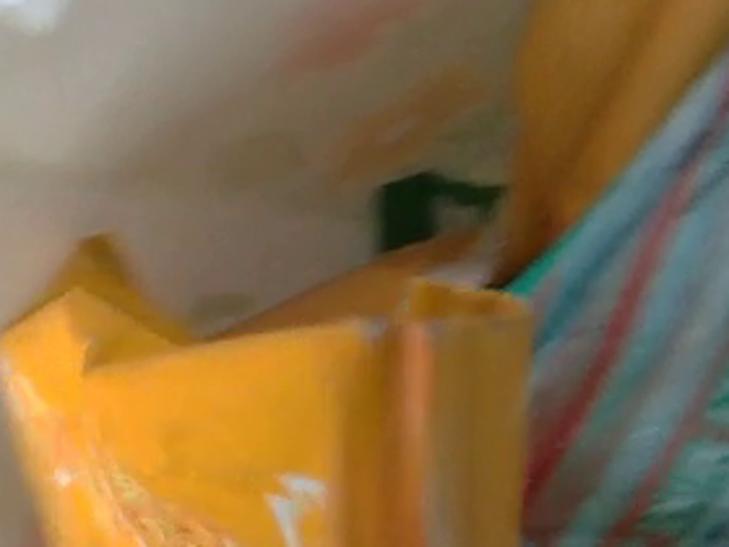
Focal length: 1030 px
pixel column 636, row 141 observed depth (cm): 12.0
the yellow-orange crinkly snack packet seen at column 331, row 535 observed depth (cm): 6.1
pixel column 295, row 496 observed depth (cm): 6.5
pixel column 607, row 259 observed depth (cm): 11.6
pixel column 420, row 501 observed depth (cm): 5.9
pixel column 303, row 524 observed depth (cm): 6.4
